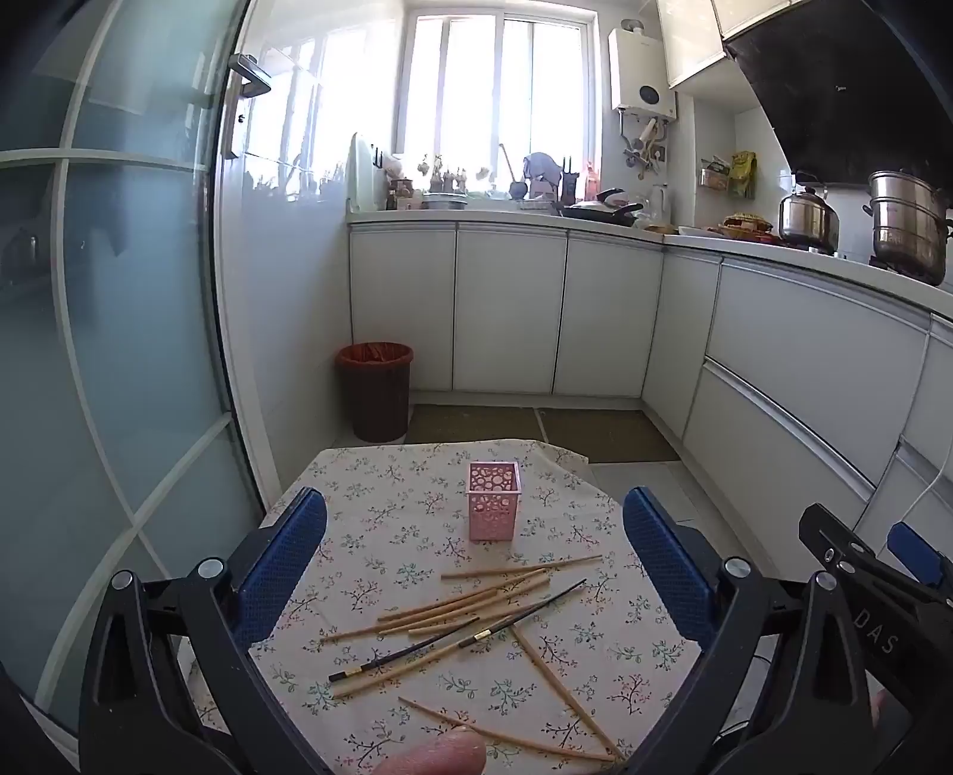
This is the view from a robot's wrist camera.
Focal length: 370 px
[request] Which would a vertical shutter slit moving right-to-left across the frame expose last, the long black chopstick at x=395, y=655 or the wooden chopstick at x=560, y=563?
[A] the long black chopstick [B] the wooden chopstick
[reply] [A]
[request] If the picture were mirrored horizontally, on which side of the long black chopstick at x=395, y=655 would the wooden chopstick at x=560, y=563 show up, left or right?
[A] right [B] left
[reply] [B]
